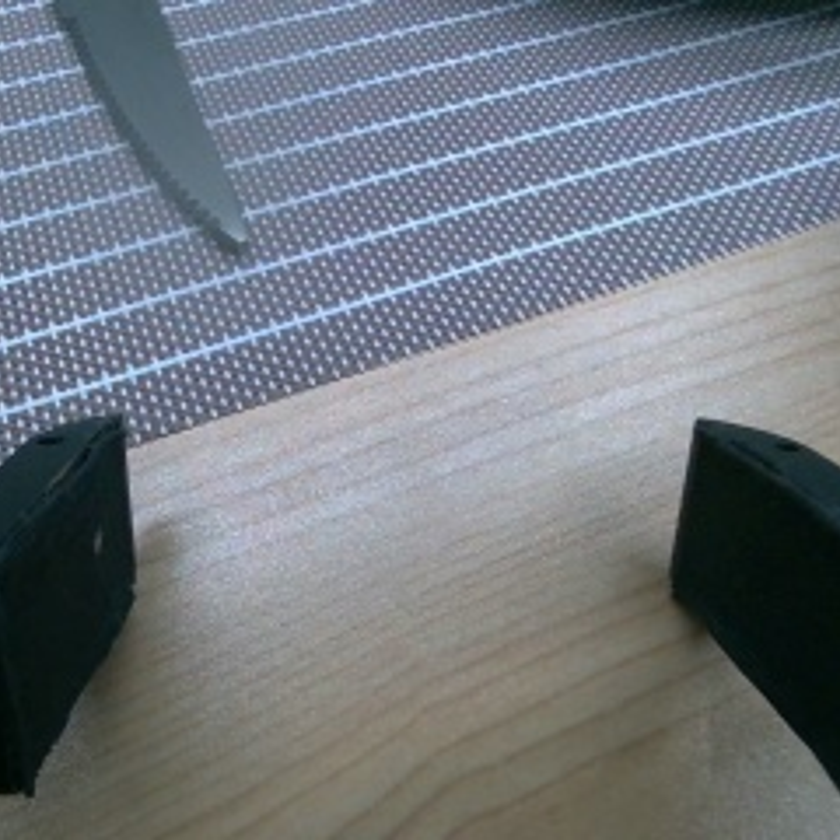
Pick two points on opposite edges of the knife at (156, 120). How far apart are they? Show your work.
Actual size ~ 1.6 cm
Endpoints: (124, 139), (194, 100)
Apparent size = sqrt((194 - 124)**2 + (139 - 100)**2) = 80 px
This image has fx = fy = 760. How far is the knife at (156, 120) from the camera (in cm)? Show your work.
Distance = focal length * actual size / apparent size = 760 * 1.6 / 80 = 15.2 cm
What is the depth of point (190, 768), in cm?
9.0
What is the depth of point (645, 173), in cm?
13.9
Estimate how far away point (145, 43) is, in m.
0.15
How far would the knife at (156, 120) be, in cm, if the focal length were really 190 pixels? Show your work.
Distance = focal length * actual size / apparent size = 190 * 1.6 / 80 = 3.8 cm
